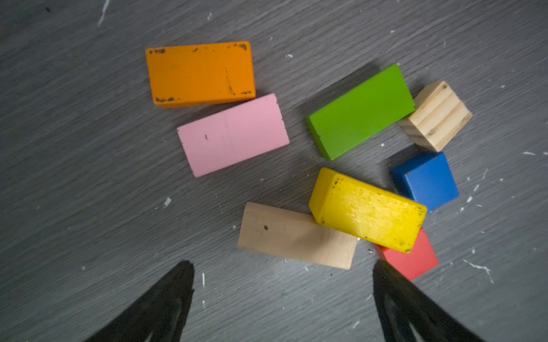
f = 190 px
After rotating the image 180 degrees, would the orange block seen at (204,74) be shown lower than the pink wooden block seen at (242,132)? yes
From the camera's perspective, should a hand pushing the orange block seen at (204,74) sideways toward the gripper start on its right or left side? left
